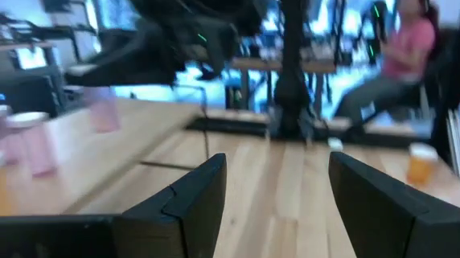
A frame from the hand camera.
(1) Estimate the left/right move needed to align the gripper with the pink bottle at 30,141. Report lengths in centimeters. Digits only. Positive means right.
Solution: -23.2
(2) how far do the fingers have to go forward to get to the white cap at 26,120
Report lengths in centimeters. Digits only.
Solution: 13.4
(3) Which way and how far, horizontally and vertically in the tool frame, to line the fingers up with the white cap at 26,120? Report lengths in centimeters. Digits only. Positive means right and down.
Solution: (-22.8, 3.0)
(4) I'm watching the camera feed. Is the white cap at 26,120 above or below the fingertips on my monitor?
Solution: above
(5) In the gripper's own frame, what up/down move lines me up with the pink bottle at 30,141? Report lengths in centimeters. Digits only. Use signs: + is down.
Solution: 5.3
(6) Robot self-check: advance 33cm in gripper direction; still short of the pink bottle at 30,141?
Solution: no
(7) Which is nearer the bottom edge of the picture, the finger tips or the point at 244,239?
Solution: the point at 244,239
